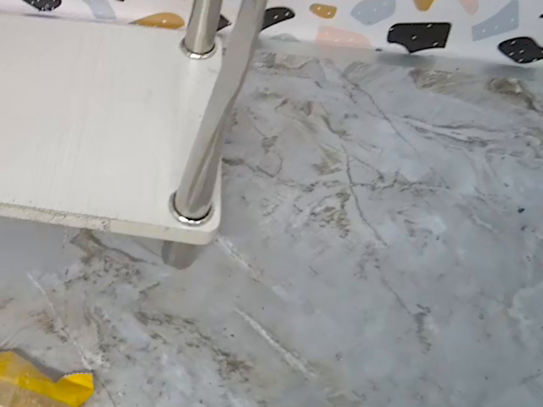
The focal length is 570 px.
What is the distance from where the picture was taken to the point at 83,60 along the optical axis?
0.462 metres

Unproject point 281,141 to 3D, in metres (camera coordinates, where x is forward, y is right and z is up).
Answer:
(0.554, 0.003, 0.053)

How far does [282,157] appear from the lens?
0.543 m

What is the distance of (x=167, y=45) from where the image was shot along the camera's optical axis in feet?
1.620

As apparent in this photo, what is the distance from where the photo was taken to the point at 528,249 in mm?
551

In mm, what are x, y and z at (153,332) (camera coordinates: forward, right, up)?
(418, -85, -89)

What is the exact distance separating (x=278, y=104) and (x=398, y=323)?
0.693 ft

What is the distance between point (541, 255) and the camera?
0.549 meters

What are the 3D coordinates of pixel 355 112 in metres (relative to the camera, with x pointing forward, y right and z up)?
(0.598, 0.068, 0.080)

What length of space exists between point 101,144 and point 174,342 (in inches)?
5.78

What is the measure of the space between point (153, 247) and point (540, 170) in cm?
34.1

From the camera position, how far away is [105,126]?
1.405 feet

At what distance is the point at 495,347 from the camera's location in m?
0.490

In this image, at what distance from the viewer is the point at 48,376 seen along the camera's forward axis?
370 mm

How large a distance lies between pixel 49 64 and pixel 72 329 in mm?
209

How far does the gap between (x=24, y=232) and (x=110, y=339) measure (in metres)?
0.109

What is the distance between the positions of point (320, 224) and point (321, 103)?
0.438 feet

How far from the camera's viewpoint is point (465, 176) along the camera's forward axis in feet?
1.908

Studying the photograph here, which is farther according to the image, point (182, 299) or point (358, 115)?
point (358, 115)
